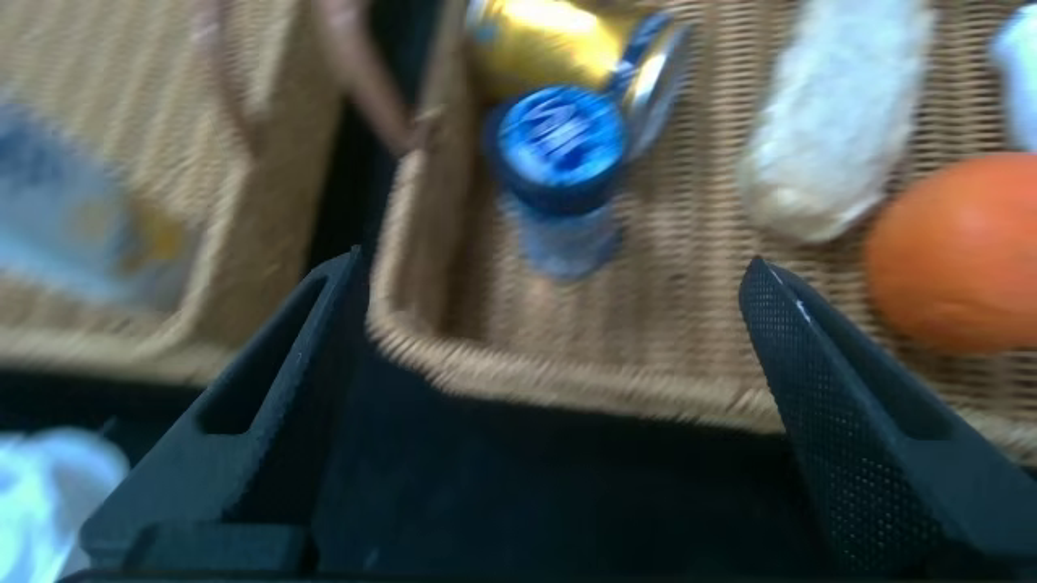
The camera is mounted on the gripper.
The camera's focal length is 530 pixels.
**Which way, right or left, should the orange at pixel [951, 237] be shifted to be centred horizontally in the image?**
left

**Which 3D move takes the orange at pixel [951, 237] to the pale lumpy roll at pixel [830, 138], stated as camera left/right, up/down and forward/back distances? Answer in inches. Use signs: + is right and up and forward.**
-0.7, +1.7, +1.5

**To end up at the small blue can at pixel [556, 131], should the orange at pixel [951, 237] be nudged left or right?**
left

